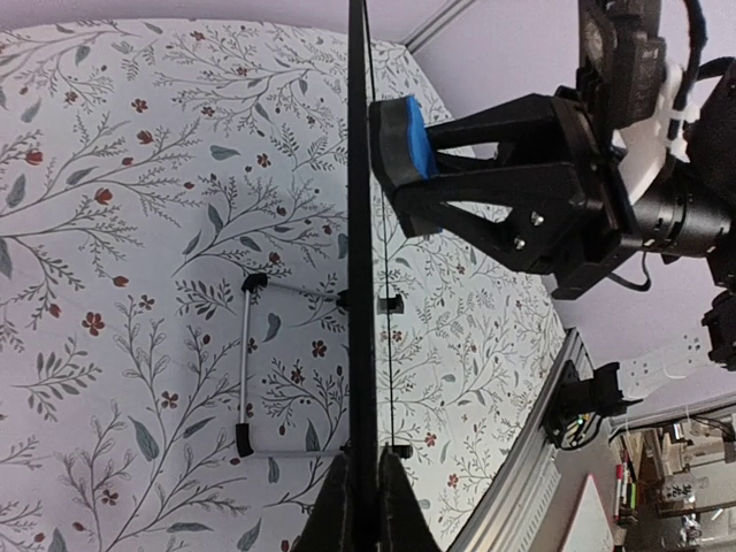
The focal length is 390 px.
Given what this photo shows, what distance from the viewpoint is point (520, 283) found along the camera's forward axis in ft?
2.181

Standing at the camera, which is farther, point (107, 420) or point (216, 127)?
point (216, 127)

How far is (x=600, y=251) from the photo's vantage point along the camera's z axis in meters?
0.149

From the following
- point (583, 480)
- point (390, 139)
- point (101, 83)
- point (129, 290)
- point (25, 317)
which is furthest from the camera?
point (583, 480)

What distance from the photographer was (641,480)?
796 mm

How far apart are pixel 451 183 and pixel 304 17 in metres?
0.545

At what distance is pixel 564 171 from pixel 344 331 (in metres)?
0.275

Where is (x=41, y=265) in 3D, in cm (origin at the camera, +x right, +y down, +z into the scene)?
(-23.5, -0.4, 21.9)

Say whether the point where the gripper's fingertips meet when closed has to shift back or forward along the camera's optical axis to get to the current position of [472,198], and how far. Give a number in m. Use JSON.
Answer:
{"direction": "forward", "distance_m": 0.066}

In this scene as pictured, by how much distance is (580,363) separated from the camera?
0.738 meters

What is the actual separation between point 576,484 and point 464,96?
808mm

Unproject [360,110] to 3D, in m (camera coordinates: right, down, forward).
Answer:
(-0.001, -0.047, 0.110)

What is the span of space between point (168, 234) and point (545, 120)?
0.934 feet

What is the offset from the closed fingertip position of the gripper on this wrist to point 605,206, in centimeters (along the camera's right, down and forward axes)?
(10.3, -7.9, 5.2)

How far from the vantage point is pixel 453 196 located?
0.161 m

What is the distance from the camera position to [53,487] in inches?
6.85

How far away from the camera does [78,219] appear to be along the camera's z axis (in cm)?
24.8

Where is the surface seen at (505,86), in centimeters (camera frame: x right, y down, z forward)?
(28.4, -37.0, 69.7)

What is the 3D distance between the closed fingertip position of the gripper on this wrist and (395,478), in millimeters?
18

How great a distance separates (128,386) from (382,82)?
58.3 centimetres

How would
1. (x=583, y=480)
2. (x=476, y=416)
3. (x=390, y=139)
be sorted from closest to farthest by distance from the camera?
(x=390, y=139) → (x=476, y=416) → (x=583, y=480)

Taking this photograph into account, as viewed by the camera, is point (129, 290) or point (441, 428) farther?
point (441, 428)

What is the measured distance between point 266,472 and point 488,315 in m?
0.393

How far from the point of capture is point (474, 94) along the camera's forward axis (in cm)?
74.3

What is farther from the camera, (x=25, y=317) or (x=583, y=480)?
(x=583, y=480)

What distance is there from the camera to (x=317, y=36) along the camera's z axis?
54.5cm

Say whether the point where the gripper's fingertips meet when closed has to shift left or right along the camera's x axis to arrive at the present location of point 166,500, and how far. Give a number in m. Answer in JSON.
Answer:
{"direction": "left", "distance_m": 0.141}
